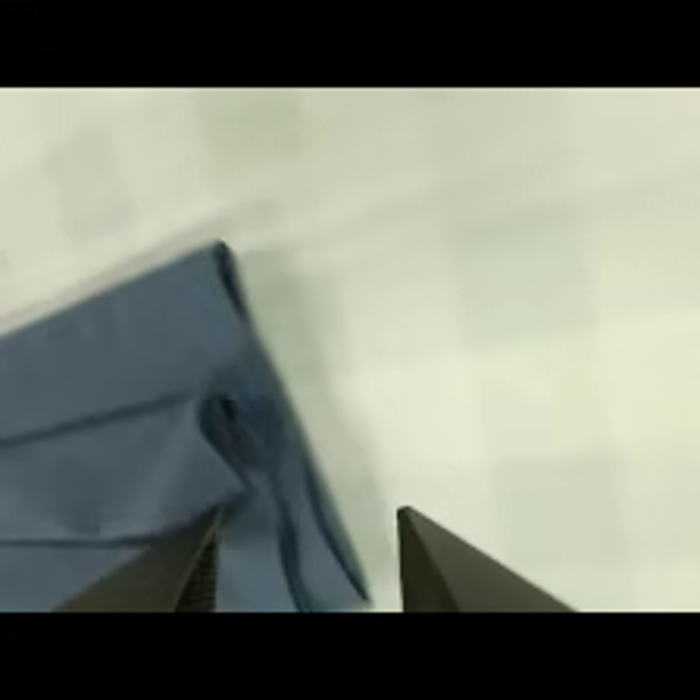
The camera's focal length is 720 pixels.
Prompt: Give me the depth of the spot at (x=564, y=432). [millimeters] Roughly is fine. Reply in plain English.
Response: Estimated at 234 millimeters.

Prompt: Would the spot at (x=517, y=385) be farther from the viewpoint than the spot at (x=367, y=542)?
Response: No.

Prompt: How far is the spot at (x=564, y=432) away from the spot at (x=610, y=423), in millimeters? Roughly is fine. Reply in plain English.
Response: 15 millimeters or so.

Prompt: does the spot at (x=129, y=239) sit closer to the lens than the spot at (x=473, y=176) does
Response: No.

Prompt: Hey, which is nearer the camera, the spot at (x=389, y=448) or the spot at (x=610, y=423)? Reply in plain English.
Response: That's the spot at (x=610, y=423).

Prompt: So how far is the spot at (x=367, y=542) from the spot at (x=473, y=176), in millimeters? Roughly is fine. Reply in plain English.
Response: Around 143 millimeters.

